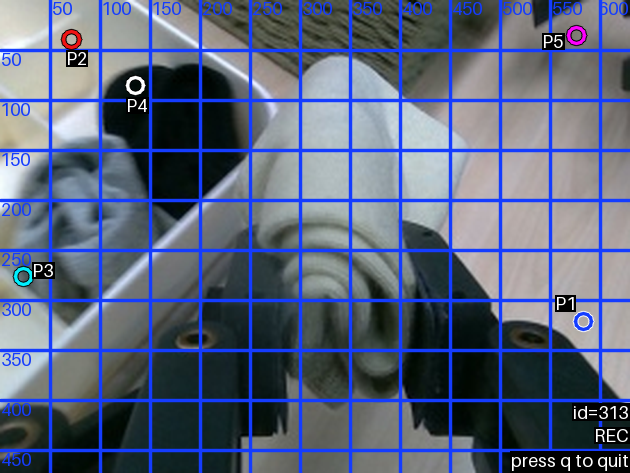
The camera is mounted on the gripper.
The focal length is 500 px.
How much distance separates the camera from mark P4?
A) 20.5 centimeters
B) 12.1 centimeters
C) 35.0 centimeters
A
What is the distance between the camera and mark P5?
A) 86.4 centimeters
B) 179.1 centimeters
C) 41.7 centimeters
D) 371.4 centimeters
C
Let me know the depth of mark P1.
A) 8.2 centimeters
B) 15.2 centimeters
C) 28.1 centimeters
C
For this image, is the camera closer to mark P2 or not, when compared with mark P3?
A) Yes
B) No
B
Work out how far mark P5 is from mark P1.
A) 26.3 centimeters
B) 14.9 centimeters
A
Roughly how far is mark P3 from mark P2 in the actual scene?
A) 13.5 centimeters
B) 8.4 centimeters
A
